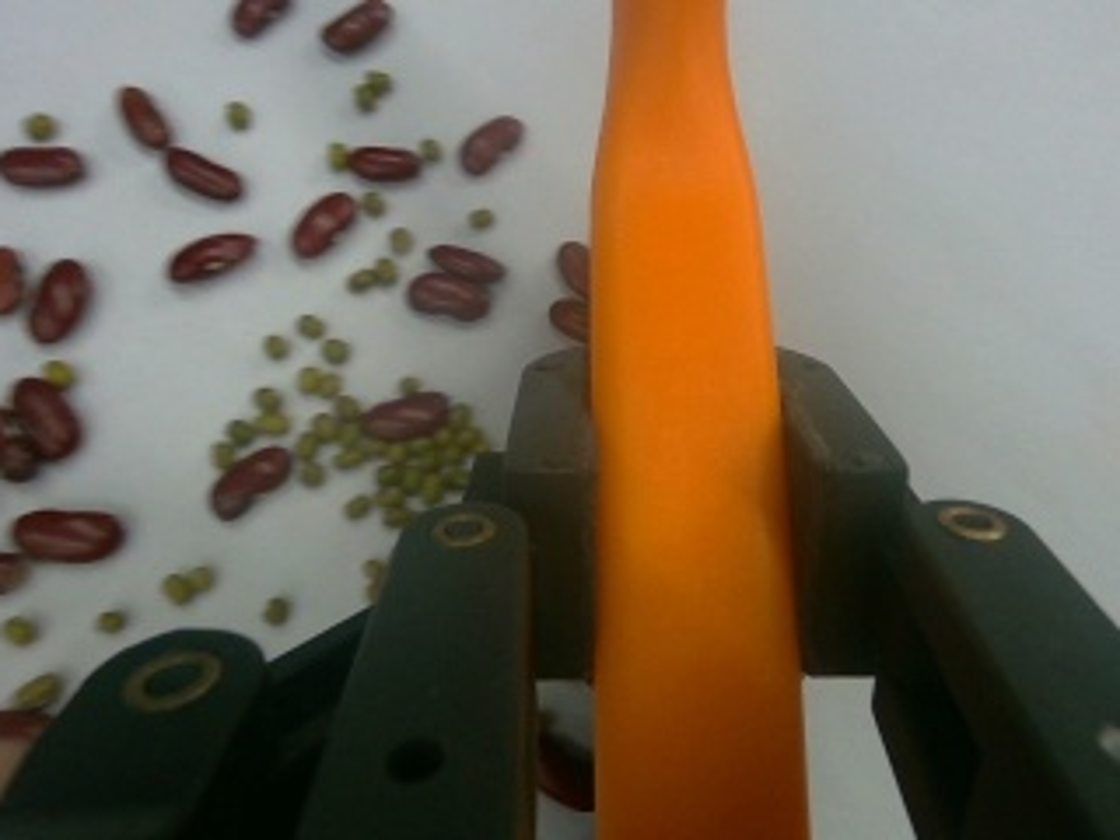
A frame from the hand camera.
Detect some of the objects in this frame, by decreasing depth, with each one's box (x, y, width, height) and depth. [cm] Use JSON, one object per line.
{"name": "red kidney bean", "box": [458, 116, 67, 59], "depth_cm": 16.4}
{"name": "red kidney bean", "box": [550, 298, 42, 45], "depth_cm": 15.8}
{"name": "red kidney bean", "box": [427, 245, 81, 39], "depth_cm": 15.4}
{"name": "red kidney bean", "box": [406, 273, 84, 49], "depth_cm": 15.2}
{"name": "red kidney bean", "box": [294, 192, 63, 67], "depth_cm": 15.0}
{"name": "red kidney bean", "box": [119, 88, 53, 62], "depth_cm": 15.0}
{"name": "red kidney bean", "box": [164, 147, 81, 56], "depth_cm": 14.9}
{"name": "red kidney bean", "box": [360, 392, 92, 49], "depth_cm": 14.4}
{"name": "red kidney bean", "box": [168, 234, 88, 50], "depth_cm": 14.3}
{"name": "red kidney bean", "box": [28, 259, 63, 84], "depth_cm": 13.7}
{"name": "red kidney bean", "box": [210, 448, 84, 74], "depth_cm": 13.6}
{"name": "red kidney bean", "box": [10, 378, 74, 84], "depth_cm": 13.0}
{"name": "red kidney bean", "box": [10, 511, 116, 53], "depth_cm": 12.6}

